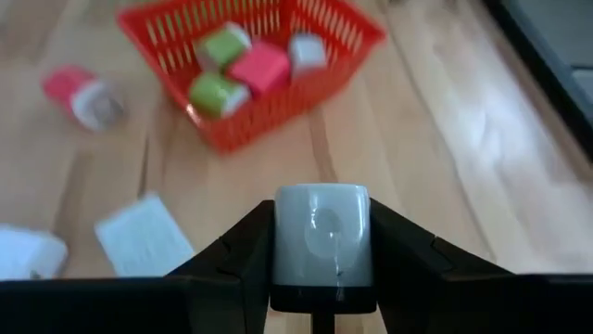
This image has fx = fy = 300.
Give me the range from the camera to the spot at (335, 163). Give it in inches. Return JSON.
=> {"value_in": 8.8}
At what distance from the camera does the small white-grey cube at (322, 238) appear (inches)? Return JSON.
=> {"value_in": 3.4}
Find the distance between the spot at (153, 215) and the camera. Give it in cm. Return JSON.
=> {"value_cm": 16.5}
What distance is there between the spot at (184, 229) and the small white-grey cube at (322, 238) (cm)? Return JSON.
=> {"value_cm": 12.7}
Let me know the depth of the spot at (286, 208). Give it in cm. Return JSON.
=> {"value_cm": 9.1}
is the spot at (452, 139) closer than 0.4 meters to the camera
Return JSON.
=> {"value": true}
